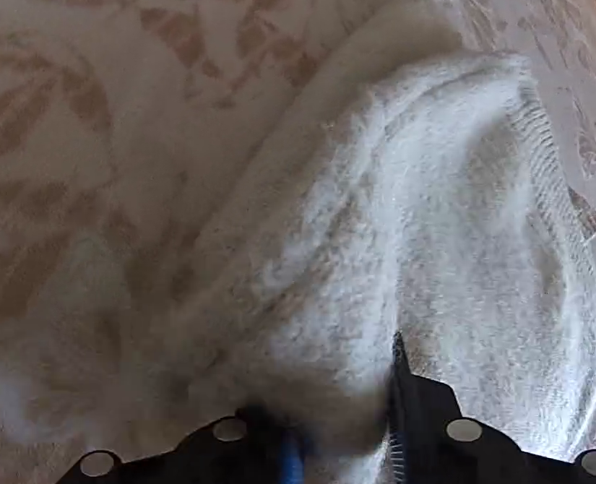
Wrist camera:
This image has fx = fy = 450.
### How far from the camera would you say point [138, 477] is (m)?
0.073 meters

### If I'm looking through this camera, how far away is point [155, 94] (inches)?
4.9 inches

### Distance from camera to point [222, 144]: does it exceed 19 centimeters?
no

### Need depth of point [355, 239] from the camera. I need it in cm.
11.0 centimeters

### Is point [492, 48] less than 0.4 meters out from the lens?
yes

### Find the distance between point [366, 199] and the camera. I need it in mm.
116 millimeters

